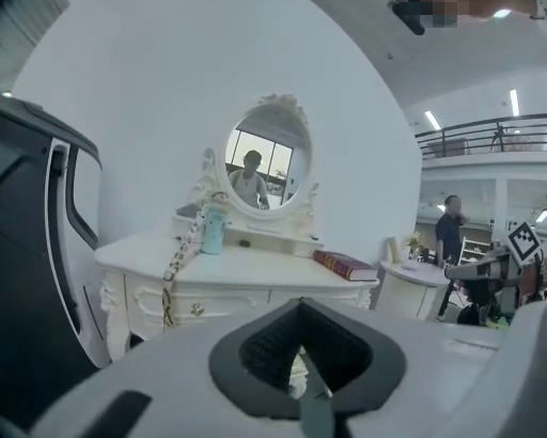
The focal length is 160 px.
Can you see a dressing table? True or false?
true

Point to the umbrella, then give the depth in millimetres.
umbrella not visible

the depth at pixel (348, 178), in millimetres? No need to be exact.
987

